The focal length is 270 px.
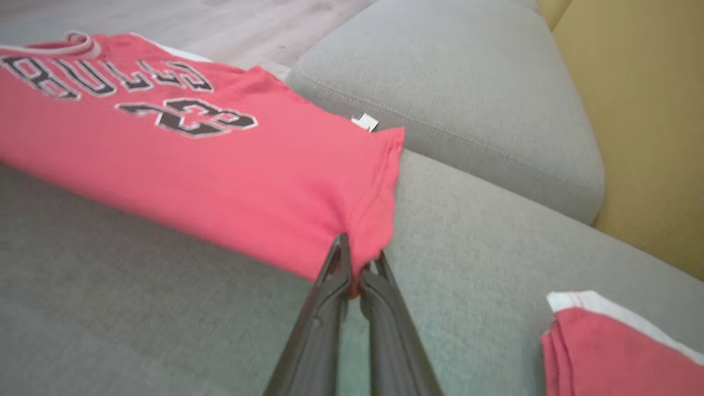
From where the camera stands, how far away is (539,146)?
394 mm

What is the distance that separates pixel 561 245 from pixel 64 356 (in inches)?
13.87

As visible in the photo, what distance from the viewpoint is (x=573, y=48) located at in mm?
777

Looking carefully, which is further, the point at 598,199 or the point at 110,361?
the point at 598,199

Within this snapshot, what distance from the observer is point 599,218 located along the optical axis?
1.399 feet

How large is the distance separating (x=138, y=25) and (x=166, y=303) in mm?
1513

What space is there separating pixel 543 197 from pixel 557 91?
0.271 metres

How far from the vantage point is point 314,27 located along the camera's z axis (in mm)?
1378

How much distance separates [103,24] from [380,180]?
1.570 metres

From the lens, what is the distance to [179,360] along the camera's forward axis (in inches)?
5.11

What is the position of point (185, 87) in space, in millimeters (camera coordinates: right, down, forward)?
(-149, -118, 238)

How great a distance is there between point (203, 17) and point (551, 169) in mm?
1568

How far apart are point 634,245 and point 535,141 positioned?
206mm

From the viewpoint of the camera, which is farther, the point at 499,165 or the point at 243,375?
the point at 499,165

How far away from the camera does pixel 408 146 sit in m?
0.407

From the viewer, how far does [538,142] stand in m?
0.396

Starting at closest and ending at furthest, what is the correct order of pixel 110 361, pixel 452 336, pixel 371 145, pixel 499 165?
pixel 110 361, pixel 452 336, pixel 371 145, pixel 499 165

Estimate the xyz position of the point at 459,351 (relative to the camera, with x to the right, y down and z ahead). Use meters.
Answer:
(0.062, 0.077, 0.157)

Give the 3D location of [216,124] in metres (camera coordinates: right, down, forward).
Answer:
(-0.106, -0.075, 0.211)

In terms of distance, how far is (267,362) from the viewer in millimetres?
136

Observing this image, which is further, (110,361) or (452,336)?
(452,336)

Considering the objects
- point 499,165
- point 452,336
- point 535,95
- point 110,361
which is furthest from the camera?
point 535,95

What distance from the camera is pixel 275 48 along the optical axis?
1168mm
